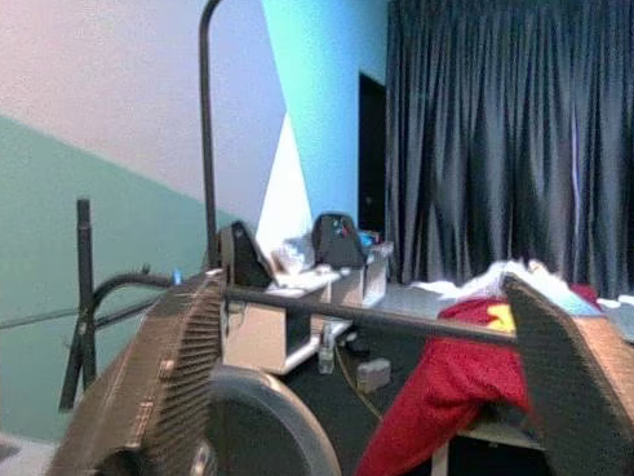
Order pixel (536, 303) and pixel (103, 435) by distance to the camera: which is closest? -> Pixel (103, 435)
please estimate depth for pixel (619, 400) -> 0.071 m
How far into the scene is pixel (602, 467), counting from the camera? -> 0.073 m
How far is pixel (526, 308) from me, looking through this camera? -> 0.099 m
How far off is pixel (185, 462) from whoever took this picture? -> 0.081 m
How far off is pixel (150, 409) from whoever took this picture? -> 0.072 m
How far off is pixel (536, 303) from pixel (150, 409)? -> 0.067 m
